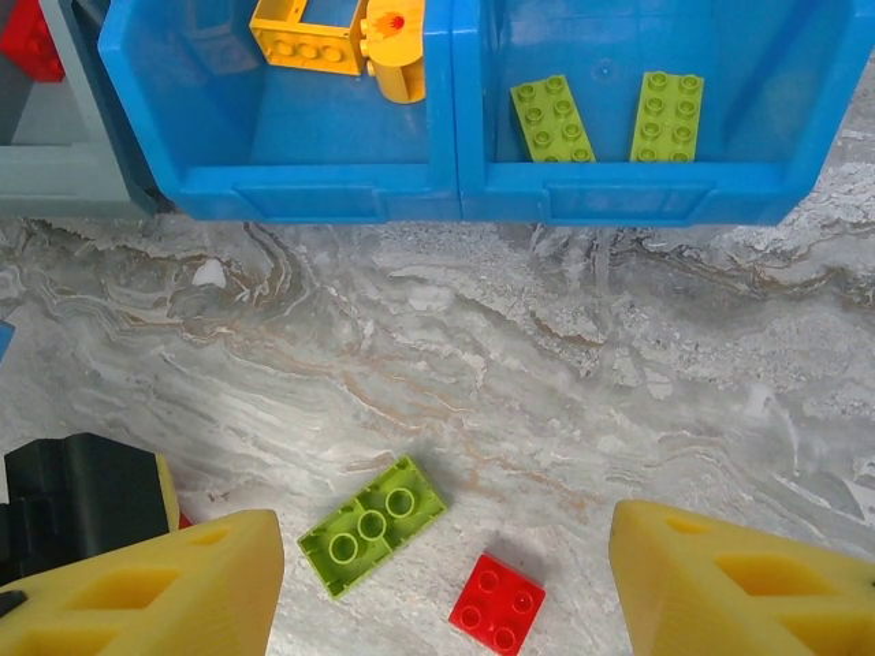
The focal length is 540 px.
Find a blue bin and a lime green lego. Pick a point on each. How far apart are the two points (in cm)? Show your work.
Blue bin: pixel (782, 62), depth ~ 22.7 cm
Lime green lego: pixel (670, 105), depth ~ 28.2 cm
Offset across the image ~ 2.5 cm
Depth offset = 28.2 - 22.7 = 5.5 cm
Straight-line distance = sqrt(offset across the image**2 + depth offset**2) = sqrt(2.5**2 + 5.5**2) = 6.0 cm
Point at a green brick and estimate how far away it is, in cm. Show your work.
Pixel: (399, 504)
Edge pixels: (316, 570), (426, 482)
Span in pixels = sqrt((426 - 316)**2 + (570 - 482)**2) = 141 px
Physical span ~ 6.2 cm
Distance from the camera = focal length * physical span / span in pixels = 540 * 6.2 / 141 = 23.7 cm
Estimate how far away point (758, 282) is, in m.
0.271
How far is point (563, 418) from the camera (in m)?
0.264
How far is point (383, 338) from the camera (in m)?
0.288
